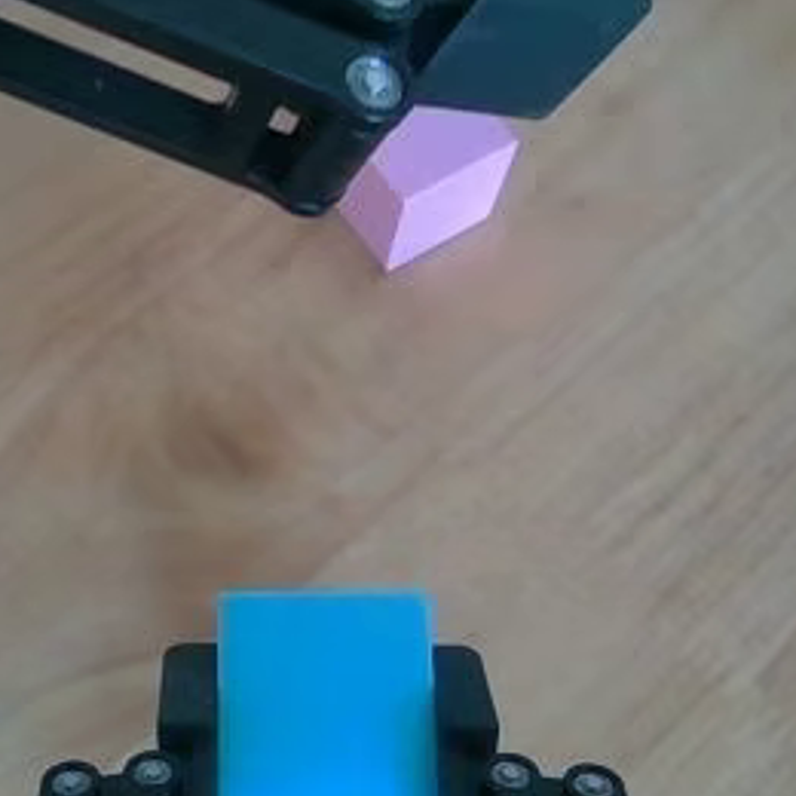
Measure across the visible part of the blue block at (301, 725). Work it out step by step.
Actual size ≈ 2.8 cm
Opposite edges: (218, 725), (433, 725)
Size in the image = 433 − 218 = 215 px
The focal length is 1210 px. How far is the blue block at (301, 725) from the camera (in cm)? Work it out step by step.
Distance = focal length × actual size ÷ size in the image = 1210 × 2.8 ÷ 215 = 15.8 cm
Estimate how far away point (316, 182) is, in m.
0.110
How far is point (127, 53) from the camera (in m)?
0.302
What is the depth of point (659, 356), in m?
0.271
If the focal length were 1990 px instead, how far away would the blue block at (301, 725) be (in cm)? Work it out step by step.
Distance = focal length × actual size ÷ size in the image = 1990 × 2.8 ÷ 215 = 25.9 cm
